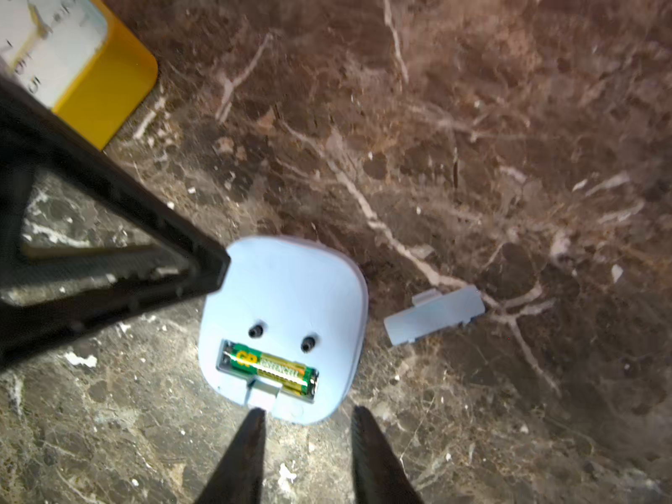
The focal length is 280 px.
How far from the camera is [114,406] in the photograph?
19.4cm

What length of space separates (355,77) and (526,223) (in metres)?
0.139

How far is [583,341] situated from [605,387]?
0.081ft

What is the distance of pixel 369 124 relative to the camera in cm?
19.6

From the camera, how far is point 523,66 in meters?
0.190

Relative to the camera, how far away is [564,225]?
0.180 metres

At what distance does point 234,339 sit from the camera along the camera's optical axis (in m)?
0.152

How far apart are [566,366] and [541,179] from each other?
101 mm

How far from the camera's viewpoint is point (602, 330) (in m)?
0.174

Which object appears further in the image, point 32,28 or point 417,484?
point 32,28

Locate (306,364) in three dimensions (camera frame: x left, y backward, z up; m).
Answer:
(0.016, -0.148, -0.056)

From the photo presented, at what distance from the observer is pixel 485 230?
184mm

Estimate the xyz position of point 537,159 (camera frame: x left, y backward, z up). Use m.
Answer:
(-0.119, -0.185, 0.051)

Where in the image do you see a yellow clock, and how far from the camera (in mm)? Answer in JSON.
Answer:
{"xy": [98, 87], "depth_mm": 183}

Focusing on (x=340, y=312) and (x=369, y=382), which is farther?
(x=369, y=382)

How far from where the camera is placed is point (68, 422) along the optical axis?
197 mm

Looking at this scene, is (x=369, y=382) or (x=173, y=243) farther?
(x=369, y=382)

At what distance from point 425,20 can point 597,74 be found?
10.5cm
